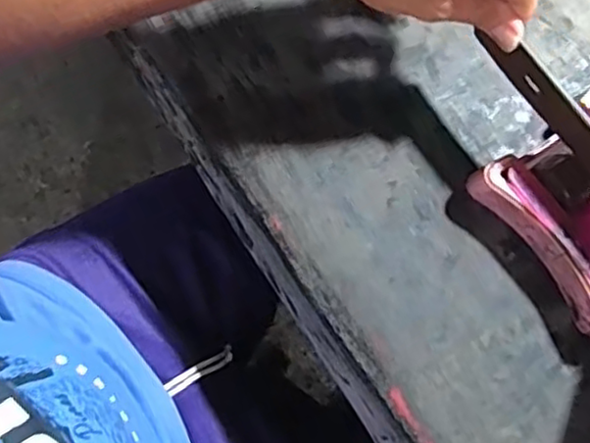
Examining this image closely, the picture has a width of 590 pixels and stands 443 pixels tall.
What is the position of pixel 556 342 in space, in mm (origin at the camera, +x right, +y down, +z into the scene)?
(158, 72, 414)

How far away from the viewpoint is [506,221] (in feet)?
1.368

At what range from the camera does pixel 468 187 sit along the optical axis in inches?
16.67

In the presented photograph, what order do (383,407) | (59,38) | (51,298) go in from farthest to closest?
(51,298) → (383,407) → (59,38)

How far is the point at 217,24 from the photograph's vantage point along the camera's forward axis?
0.439 meters

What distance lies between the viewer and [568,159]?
393 millimetres

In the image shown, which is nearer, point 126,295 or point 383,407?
point 383,407

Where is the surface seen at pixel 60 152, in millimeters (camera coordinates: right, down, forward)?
(-426, -127, 1188)

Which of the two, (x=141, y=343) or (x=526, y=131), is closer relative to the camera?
(x=526, y=131)

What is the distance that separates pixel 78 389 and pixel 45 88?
960mm

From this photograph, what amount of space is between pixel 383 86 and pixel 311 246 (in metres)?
0.118

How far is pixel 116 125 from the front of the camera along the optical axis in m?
1.184

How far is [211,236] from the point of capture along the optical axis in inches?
22.83

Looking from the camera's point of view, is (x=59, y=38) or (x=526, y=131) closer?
(x=59, y=38)

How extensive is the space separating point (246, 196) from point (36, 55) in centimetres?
94.5

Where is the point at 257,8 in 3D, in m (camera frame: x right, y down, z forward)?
(-0.026, -0.147, 0.442)

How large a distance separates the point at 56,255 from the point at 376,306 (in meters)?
0.255

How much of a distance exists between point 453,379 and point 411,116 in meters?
0.166

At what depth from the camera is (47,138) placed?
1.191 metres

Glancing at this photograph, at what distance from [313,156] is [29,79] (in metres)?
0.954

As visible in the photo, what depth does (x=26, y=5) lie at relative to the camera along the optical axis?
30.0 cm

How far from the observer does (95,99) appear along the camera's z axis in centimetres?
119.0

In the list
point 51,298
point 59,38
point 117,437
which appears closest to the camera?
point 59,38
